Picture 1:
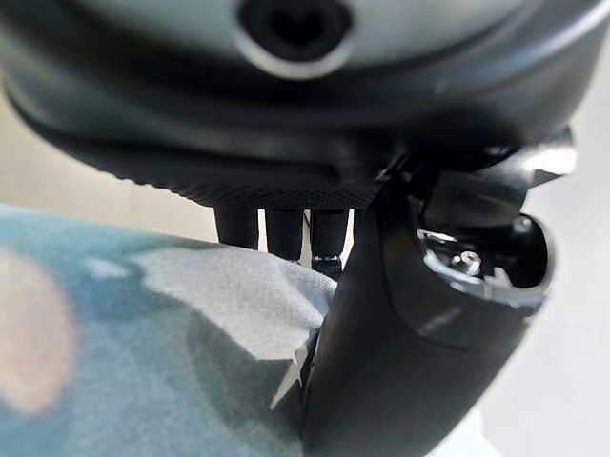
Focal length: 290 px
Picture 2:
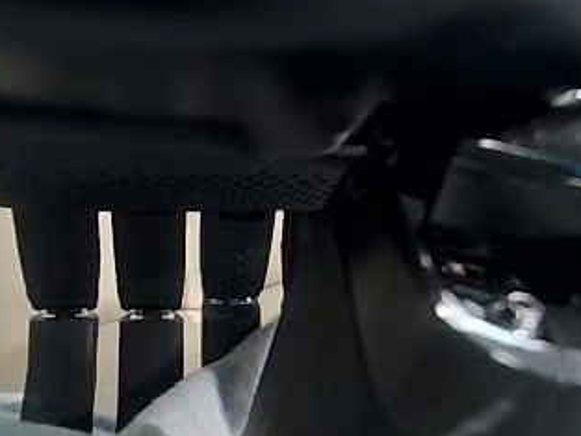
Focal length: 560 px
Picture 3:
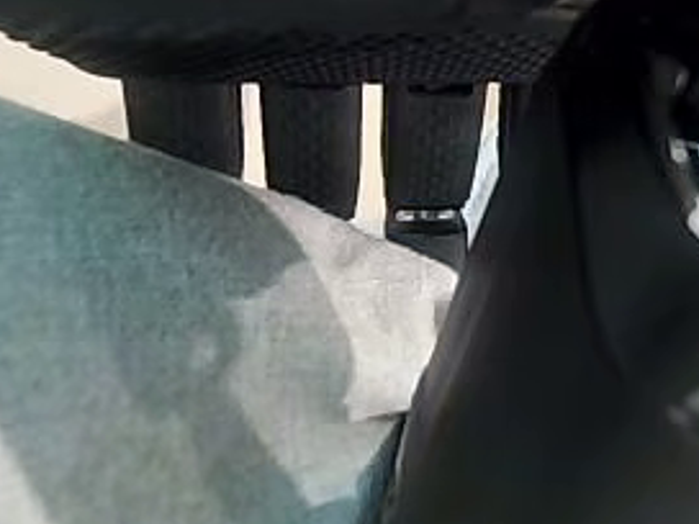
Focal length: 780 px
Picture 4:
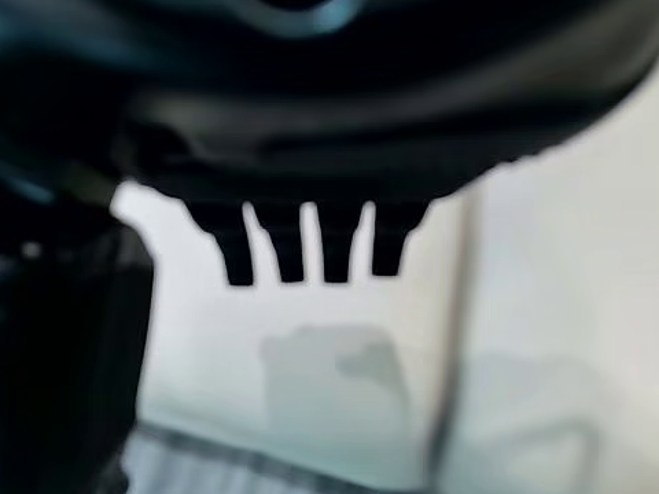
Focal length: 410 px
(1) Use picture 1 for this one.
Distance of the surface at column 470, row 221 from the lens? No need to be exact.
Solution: Approx. 0.07 metres
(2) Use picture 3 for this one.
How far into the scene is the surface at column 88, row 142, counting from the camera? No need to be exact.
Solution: Approx. 0.10 metres
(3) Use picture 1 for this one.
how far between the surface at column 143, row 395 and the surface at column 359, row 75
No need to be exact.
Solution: Approx. 0.10 metres
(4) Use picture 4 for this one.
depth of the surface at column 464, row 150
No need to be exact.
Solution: Approx. 0.06 metres
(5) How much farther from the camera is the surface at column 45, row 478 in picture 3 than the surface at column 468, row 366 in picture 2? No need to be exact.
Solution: 0.02 metres
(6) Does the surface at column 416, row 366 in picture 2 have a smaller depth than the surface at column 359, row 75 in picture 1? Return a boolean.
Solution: False
